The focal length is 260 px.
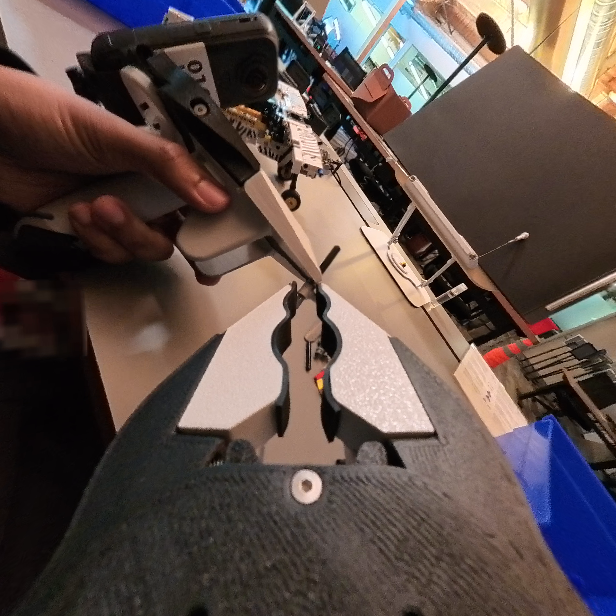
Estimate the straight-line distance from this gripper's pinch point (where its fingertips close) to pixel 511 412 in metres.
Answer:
0.697

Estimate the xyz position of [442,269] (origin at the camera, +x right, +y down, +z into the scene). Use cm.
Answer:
(27.7, -8.0, 53.4)

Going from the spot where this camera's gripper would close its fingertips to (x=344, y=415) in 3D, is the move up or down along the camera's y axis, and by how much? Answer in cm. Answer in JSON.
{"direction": "down", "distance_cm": 4.3}

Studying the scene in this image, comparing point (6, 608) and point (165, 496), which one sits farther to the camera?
point (6, 608)

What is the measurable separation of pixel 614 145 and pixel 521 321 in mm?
1280

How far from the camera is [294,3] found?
8.921ft

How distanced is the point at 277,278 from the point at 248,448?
0.237 meters

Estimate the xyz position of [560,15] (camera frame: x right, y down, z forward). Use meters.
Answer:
(2.941, -3.409, 3.016)

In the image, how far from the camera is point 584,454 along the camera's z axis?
11.642 feet

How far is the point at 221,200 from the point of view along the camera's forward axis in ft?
0.441

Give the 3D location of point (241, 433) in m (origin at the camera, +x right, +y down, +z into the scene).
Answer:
(-0.017, 0.031, 0.064)

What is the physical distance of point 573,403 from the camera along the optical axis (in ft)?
11.497

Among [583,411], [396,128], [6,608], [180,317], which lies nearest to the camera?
[6,608]

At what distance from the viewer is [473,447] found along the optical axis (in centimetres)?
6.0

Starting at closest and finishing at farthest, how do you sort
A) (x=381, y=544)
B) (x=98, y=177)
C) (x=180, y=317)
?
(x=381, y=544)
(x=98, y=177)
(x=180, y=317)

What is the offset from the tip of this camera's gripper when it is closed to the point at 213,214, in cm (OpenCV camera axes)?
(-5.1, -3.6, -1.3)

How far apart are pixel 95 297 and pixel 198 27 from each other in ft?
0.574

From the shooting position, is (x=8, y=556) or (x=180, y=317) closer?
(x=8, y=556)

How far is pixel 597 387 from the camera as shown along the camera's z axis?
3.593 m

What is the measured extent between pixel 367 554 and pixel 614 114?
631.5 centimetres

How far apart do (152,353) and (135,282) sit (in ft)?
0.173

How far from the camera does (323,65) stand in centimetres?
200.9

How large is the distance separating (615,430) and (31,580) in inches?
193.74

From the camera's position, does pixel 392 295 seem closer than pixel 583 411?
Yes

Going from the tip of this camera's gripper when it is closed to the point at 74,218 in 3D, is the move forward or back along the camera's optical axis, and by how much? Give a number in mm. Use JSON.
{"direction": "back", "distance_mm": 20}

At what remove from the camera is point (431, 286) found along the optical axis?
86.52 inches

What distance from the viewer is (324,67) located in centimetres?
200.9
